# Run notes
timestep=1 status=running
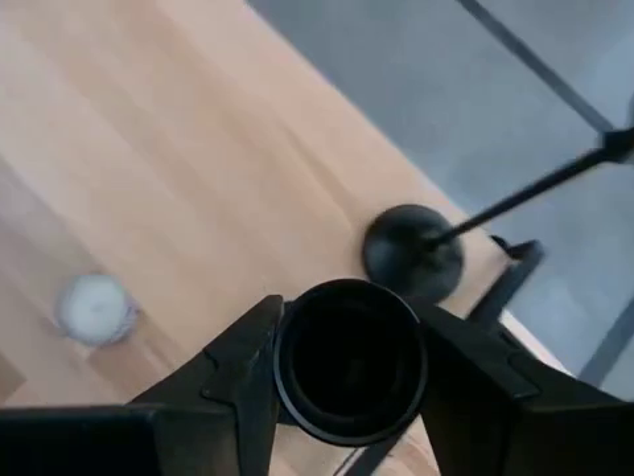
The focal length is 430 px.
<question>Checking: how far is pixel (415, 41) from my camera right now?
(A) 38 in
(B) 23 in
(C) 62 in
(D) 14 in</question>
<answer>(C)</answer>
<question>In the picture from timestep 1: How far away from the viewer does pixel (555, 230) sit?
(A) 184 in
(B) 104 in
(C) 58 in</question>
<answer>(C)</answer>
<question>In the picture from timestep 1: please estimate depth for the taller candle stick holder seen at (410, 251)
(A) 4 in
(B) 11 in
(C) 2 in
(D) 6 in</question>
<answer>(B)</answer>
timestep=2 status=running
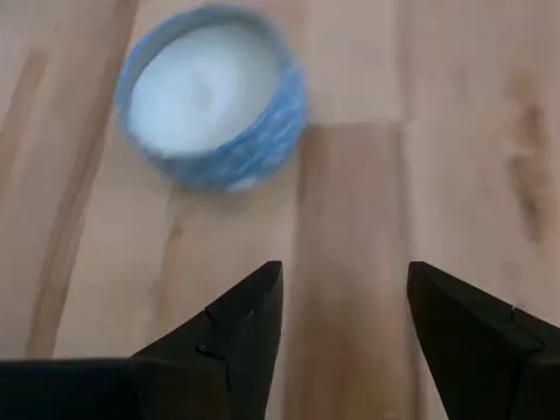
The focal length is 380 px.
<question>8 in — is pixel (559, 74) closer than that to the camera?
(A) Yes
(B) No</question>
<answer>(A)</answer>
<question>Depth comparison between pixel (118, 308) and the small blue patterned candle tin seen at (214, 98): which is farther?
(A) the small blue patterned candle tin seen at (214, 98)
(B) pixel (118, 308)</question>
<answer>(B)</answer>
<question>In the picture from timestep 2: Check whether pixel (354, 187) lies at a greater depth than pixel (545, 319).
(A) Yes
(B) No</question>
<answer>(A)</answer>
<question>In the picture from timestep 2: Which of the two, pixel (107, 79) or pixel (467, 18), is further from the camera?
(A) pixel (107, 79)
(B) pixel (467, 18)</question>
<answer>(A)</answer>
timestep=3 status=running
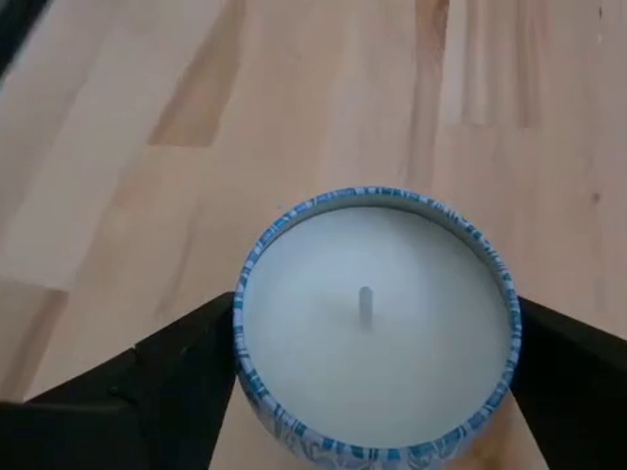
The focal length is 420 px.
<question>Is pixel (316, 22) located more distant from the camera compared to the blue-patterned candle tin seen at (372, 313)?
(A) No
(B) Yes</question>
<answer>(B)</answer>
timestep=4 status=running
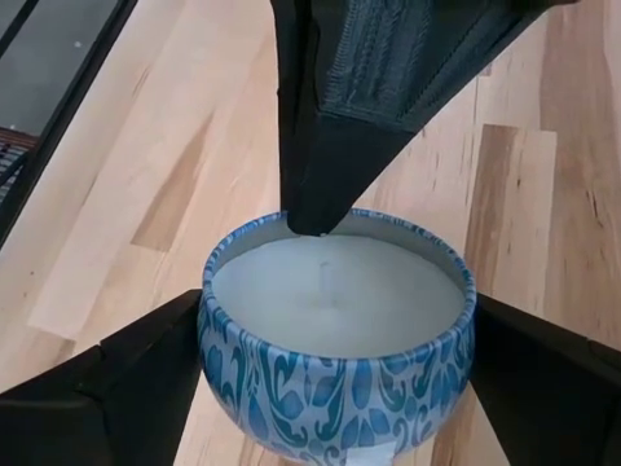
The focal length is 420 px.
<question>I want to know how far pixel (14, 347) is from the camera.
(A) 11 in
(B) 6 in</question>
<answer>(A)</answer>
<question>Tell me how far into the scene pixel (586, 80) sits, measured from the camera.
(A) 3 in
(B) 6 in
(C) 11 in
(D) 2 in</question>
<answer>(C)</answer>
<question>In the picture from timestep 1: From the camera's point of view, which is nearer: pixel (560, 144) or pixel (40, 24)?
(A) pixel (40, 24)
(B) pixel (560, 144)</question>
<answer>(A)</answer>
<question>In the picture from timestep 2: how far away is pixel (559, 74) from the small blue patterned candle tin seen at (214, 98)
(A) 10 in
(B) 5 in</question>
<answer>(B)</answer>
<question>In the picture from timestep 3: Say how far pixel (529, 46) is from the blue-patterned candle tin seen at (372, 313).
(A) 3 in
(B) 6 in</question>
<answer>(B)</answer>
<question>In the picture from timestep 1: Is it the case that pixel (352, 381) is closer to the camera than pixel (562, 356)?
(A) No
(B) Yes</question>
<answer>(B)</answer>
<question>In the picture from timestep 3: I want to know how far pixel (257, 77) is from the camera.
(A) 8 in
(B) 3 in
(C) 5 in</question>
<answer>(A)</answer>
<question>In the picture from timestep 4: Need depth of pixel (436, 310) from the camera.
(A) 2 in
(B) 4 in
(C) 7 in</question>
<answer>(B)</answer>
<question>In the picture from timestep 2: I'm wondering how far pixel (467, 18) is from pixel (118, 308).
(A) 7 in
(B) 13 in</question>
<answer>(A)</answer>
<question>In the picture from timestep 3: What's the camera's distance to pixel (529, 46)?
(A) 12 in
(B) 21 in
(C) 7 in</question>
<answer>(C)</answer>
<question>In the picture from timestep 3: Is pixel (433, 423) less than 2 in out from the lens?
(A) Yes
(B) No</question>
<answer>(B)</answer>
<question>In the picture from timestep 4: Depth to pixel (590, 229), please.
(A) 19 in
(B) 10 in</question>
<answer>(B)</answer>
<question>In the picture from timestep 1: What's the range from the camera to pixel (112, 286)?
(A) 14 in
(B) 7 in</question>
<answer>(A)</answer>
